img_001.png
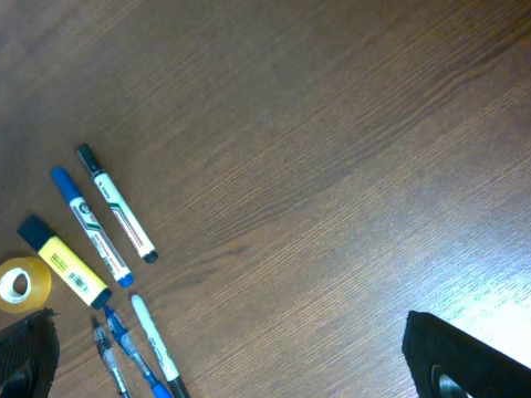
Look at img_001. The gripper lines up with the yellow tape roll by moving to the left.
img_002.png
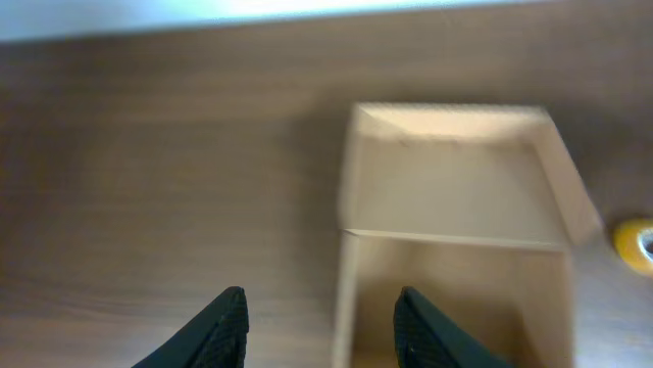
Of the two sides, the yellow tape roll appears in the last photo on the right.
